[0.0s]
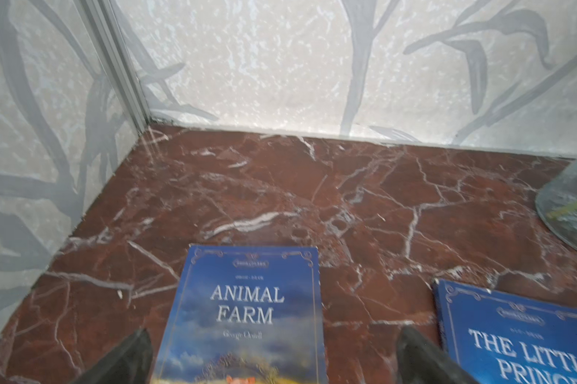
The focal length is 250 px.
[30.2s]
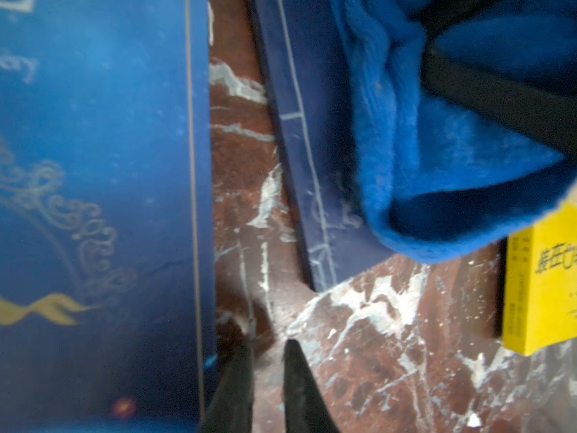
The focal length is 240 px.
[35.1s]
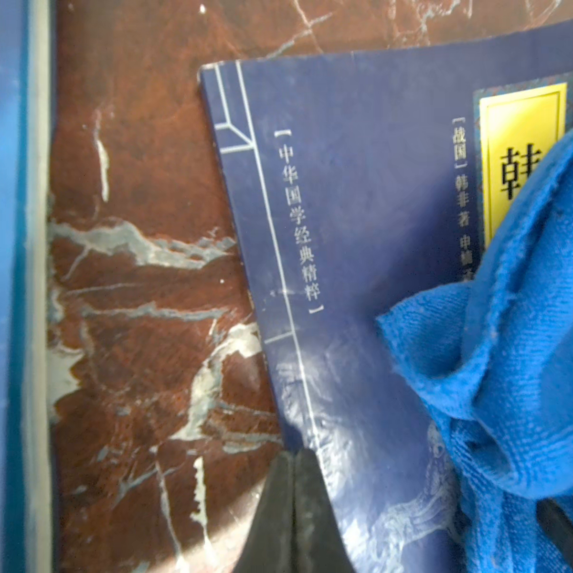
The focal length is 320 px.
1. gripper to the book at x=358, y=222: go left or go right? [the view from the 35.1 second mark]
right
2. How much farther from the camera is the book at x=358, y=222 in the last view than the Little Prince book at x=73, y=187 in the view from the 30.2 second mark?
3.1 centimetres
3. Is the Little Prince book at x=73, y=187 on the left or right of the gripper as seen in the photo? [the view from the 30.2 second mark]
left
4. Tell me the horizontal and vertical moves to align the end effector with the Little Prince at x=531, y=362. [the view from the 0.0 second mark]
23.2 centimetres right; 13.3 centimetres down
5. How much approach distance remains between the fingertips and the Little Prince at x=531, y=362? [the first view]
7.2 centimetres
